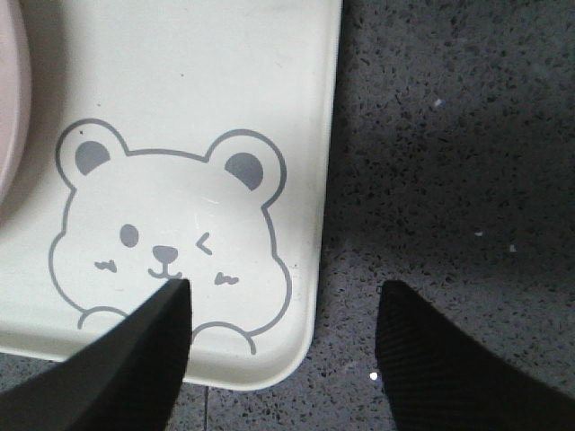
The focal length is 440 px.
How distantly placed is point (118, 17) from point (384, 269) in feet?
0.508

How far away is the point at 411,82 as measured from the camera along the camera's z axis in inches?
6.94

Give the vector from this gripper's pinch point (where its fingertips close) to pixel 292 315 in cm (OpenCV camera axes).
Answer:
(0.2, 2.1, 7.5)

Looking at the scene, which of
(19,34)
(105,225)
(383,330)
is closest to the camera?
(383,330)

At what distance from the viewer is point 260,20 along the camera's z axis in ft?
0.588

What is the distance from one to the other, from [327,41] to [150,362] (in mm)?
133

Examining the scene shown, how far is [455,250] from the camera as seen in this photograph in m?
0.184

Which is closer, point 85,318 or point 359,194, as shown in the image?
point 359,194

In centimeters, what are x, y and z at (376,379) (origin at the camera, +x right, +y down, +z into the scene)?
(4.0, 7.9, 19.8)

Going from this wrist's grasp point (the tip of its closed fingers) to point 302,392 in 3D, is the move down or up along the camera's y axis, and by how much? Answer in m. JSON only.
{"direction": "down", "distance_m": 0.058}

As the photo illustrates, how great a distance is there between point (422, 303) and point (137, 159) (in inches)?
5.60

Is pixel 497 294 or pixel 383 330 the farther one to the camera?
pixel 497 294

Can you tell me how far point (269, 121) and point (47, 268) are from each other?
12.9 cm

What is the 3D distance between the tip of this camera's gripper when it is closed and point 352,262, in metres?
0.077

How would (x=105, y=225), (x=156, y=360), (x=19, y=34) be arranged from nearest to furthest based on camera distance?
(x=156, y=360) → (x=19, y=34) → (x=105, y=225)

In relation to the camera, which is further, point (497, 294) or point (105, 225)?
point (105, 225)

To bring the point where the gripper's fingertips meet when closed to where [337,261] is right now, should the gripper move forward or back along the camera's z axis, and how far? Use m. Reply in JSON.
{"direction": "forward", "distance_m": 0.072}

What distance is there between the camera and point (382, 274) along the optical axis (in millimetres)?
190

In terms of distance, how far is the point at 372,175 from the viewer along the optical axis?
18.5 centimetres

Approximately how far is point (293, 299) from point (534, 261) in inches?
3.89

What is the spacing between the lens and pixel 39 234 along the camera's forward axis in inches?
8.33

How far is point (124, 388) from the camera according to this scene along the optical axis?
0.233 ft

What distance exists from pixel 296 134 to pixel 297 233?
0.137ft

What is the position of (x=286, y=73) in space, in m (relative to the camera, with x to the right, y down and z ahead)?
(0.000, -0.052, 0.181)

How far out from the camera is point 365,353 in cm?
19.7

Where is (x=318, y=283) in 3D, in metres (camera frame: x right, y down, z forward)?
(0.014, 0.036, 0.196)

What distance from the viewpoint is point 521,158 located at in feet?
0.571
